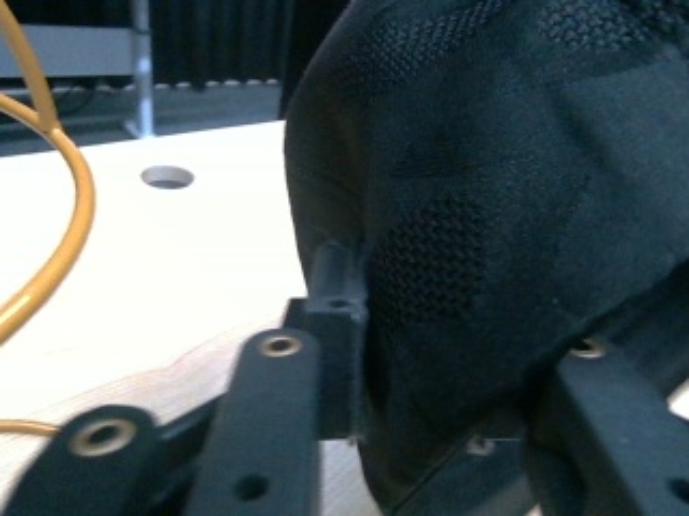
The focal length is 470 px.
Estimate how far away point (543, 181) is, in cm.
7.6
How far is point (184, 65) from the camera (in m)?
2.19
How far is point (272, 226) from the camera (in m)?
0.43
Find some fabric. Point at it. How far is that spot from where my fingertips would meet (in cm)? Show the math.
Where the fingertips would meet: pixel (399, 289), depth ~ 11.4 cm
Fabric: pixel (535, 140), depth ~ 7.7 cm
Ahead = object depth - fingertip depth = 7.7 - 11.4 = -3.7 cm
Right of the fingertips ~ 1.9 cm
Down from the fingertips ~ -2.7 cm
Straight-line distance = sqrt(ahead**2 + right**2 + down**2) = sqrt((-3.7)**2 + 1.9**2 + (-2.7)**2) = 5.0 cm
